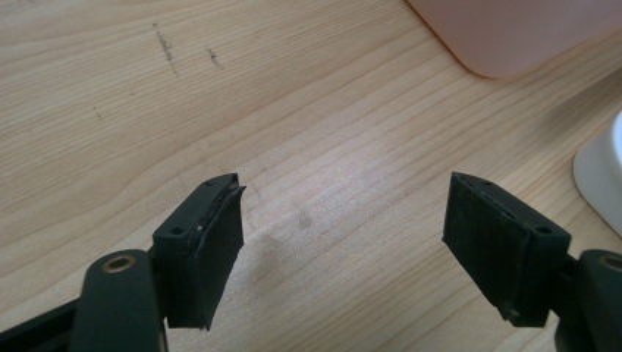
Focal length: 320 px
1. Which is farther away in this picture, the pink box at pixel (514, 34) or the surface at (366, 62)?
The surface at (366, 62) sits farther back.
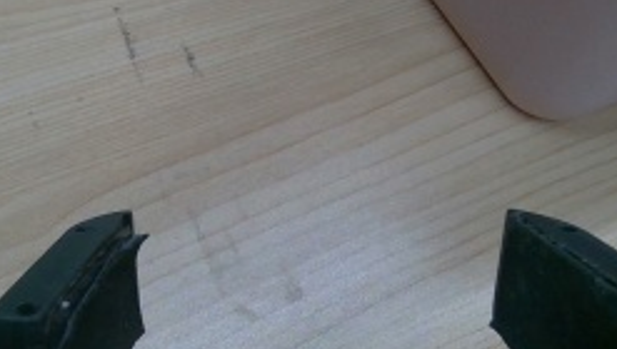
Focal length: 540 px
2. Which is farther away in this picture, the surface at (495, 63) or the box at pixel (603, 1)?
The surface at (495, 63) sits farther back.
